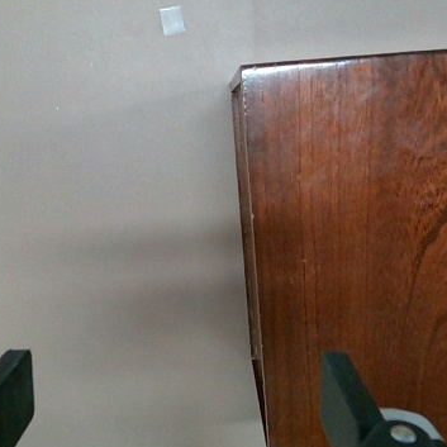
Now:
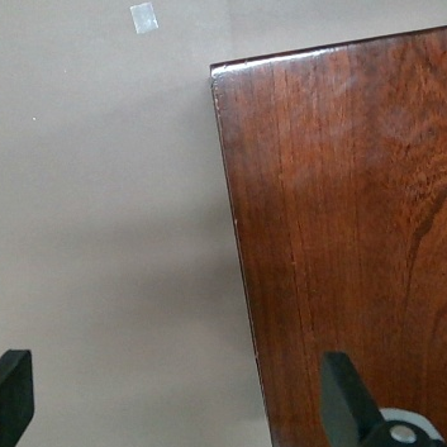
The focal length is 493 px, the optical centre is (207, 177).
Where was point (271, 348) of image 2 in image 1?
[276, 342]
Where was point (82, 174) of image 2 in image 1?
[99, 165]
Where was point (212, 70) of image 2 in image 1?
[241, 71]
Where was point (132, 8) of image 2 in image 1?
[161, 10]
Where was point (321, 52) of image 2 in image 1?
[345, 62]
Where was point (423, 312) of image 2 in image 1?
[424, 318]
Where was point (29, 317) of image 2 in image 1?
[34, 302]
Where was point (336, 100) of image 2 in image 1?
[356, 109]
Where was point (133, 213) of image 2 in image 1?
[144, 208]
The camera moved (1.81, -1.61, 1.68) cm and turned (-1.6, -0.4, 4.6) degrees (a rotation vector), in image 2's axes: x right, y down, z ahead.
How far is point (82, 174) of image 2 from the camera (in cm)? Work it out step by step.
Match in image 1: (99, 165)
Lens distortion: small
Without the rotation = (99, 165) rotated by (1.6, 0.4, -4.6) degrees = (101, 160)
Shift in x = 101 - 82 = 19 px
Pixels from centre = 101 - 207 = -106 px
Depth = (focal length * move right - pixels from centre * move ahead) / shift = (493 * 1.81 - (-106) * 1.68) / 19 = (892.33 - (-178.08)) / 19 = 1070.41 / 19 = 56.3 cm
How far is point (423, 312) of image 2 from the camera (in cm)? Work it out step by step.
Match in image 1: (424, 318)
Lens distortion: small
Without the rotation = (424, 318) rotated by (1.6, 0.4, -4.6) degrees = (437, 286)
Shift in y = 286 - 312 = -26 px
Pixels from centre = 286 - 177 = 109 px
Depth = (focal length * move down - pixels from centre * move ahead) / shift = (493 * (-1.61) - 109 * 1.68) / (-26) = (-793.73 - 183.12) / (-26) = -976.85 / (-26) = 37.6 cm
